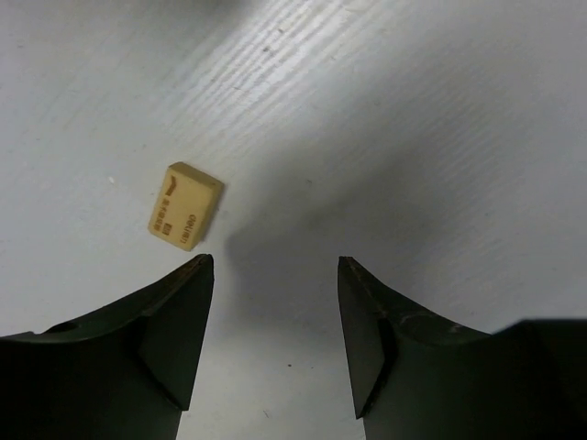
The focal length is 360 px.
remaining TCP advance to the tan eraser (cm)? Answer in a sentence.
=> Along where the gripper points, the separation between its tips and the tan eraser is 1.9cm.
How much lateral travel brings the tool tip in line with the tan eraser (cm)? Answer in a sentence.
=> Taken left-right from the claw, the tan eraser is located 3.7cm left.
